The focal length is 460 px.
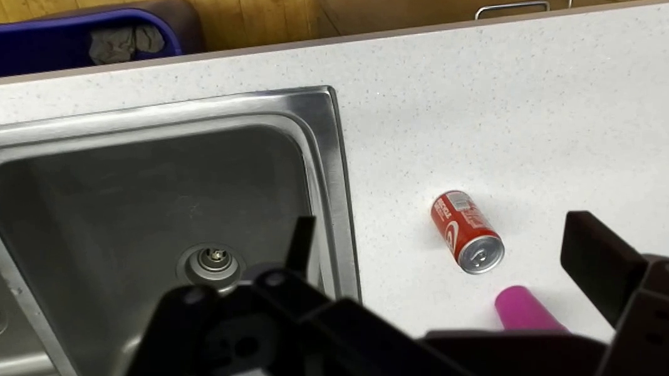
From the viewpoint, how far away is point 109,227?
27.30 inches

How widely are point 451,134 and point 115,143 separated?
0.372 metres

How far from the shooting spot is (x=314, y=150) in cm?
51.6

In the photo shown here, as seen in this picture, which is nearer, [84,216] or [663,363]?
[663,363]

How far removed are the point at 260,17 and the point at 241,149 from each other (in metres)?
0.841

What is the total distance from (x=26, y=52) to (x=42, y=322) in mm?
536

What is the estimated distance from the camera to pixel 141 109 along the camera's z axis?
0.469m

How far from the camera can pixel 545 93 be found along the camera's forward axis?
536 mm

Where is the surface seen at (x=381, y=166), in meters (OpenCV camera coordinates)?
(0.057, -0.026, 0.553)

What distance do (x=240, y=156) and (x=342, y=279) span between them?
8.88 inches

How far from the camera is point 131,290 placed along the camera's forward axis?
0.759 meters

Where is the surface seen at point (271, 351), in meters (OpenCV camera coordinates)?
(-0.016, 0.042, 0.120)

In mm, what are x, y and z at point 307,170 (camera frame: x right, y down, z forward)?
(-30, -20, 527)

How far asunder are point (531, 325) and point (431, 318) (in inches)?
5.69

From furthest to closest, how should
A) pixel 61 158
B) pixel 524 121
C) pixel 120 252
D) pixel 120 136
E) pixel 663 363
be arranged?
pixel 120 252 → pixel 61 158 → pixel 524 121 → pixel 120 136 → pixel 663 363

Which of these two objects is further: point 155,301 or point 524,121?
point 155,301

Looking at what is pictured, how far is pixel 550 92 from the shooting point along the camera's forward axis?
536mm

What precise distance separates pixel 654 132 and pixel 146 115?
612 mm

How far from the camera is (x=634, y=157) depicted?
59.2 cm

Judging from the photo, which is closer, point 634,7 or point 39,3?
point 634,7

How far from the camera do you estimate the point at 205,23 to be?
134.9 centimetres

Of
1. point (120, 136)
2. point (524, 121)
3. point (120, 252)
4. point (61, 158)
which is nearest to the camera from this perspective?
point (120, 136)

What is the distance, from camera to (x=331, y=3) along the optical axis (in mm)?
1186
